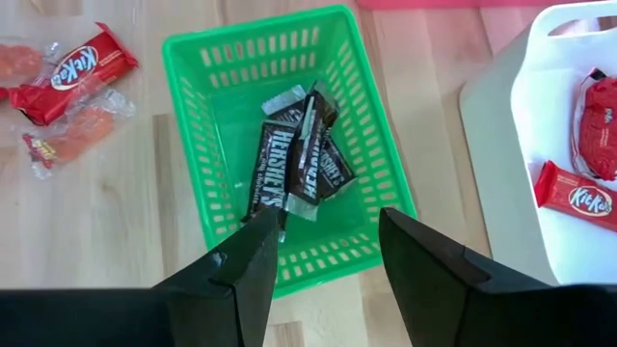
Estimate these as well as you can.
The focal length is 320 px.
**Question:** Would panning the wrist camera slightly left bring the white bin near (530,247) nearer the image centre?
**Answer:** No

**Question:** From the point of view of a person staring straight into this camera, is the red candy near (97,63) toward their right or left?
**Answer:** Right

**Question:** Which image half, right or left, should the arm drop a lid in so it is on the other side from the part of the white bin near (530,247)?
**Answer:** Left

